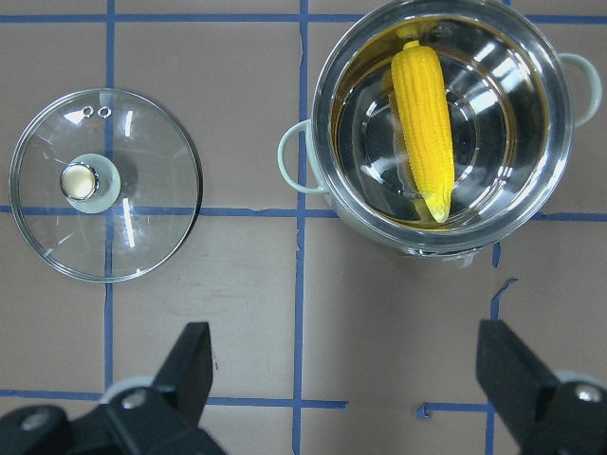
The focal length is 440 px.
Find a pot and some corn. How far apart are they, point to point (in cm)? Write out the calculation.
Pot: pixel (508, 90), depth ≈ 44.9 cm
Corn: pixel (418, 81), depth ≈ 44.3 cm
Difference across the image ≈ 9.3 cm
Depth difference = 44.9 - 44.3 = 0.6 cm
Distance = sqrt(difference across the image^2 + depth difference^2) = sqrt(9.3^2 + 0.6^2) = 9.3 cm
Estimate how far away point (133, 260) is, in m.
0.555
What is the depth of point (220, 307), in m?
0.555
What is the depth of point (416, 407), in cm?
55.2
